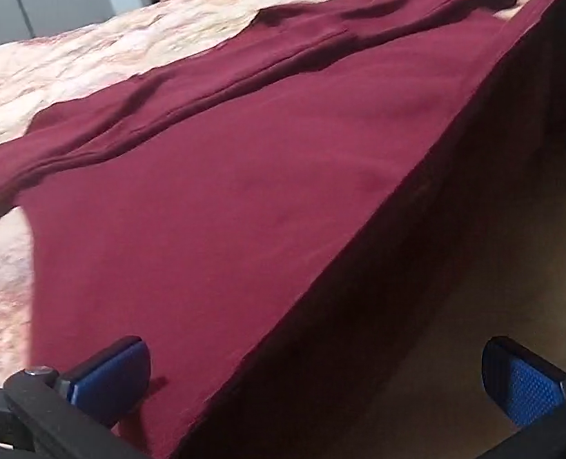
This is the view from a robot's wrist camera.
Operator: whether the spot at (53, 413) is farther from the viewer than the spot at (23, 76)
Robot: No.
Operator: What is the distance between the camera and the spot at (145, 217)? Tell me briefly.
Robot: Approximately 25.1 cm.
Operator: Determine whether the spot at (504, 316) is positioned at a distance of less than 24 cm from the camera.
Robot: Yes.
Operator: Work out how far the spot at (145, 217) is from the spot at (209, 20). Tell me briefly.
Robot: ~56.8 cm
Operator: Estimate the camera's range to the spot at (562, 347). Answer in a sentence.
Robot: It's about 15.4 cm away.
